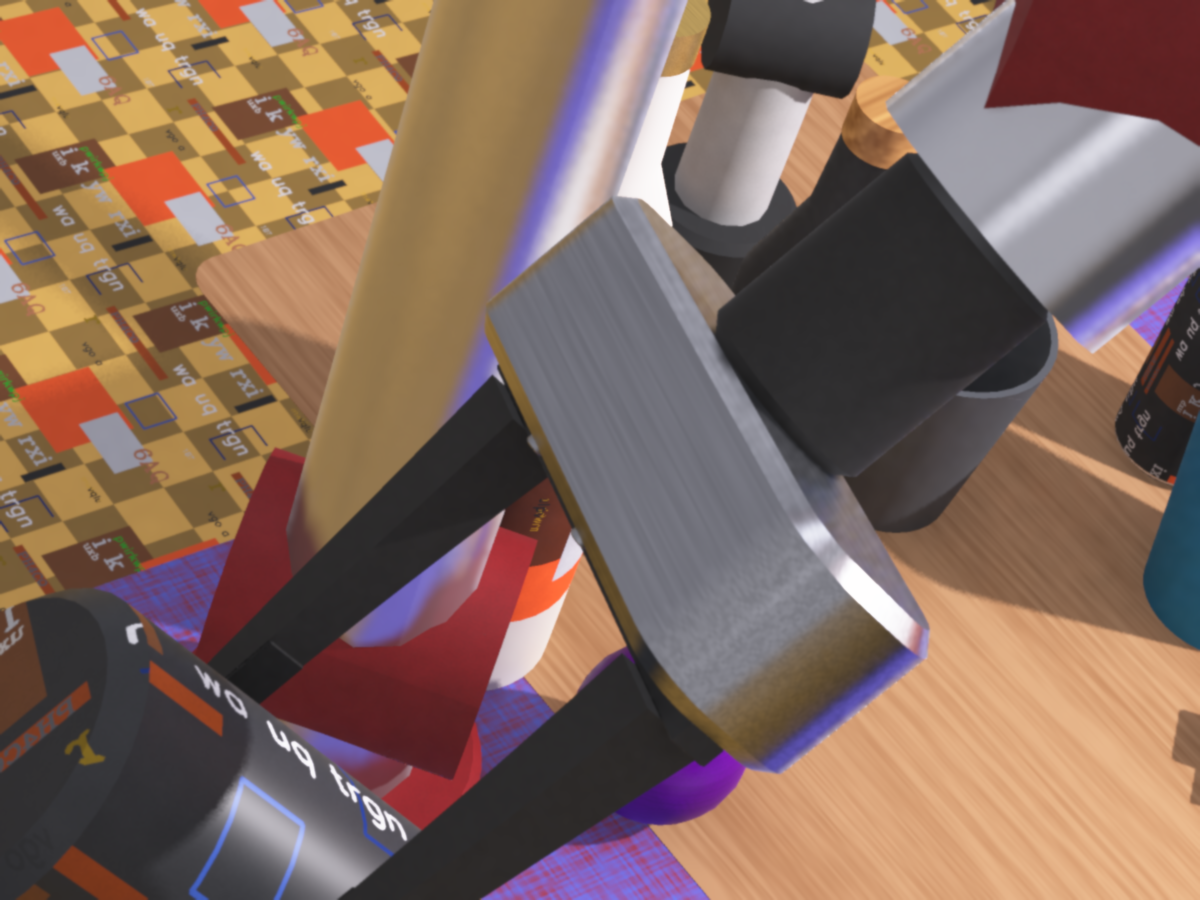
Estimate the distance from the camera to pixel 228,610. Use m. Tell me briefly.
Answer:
About 1.13 meters.
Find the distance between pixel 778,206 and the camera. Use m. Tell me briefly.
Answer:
About 1.47 meters.
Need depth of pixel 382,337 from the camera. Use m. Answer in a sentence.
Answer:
The camera is 1.03 meters from pixel 382,337.
